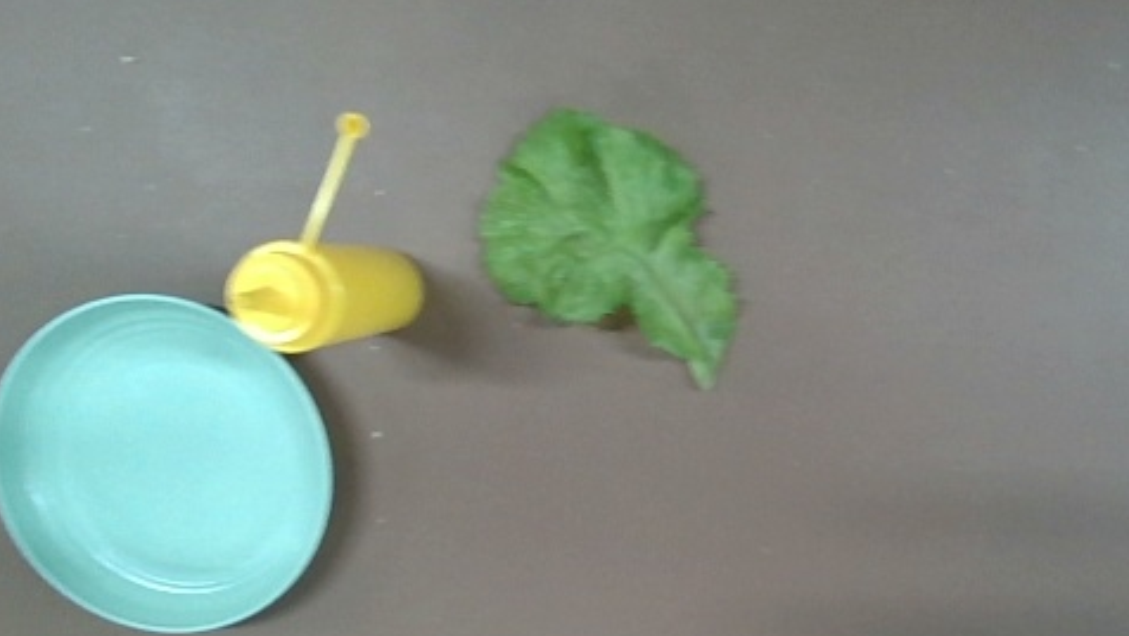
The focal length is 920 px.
Prompt: Which of the mint-green plate and the yellow squeeze bottle is at the front, depth-wise?
Response: the yellow squeeze bottle

Prompt: Does a 20 cm opening suffice to grasp the ruffled green lettuce leaf across its width? True or false?
Response: true

Prompt: Depth estimate for the ruffled green lettuce leaf, please.
Response: ~51.0 cm

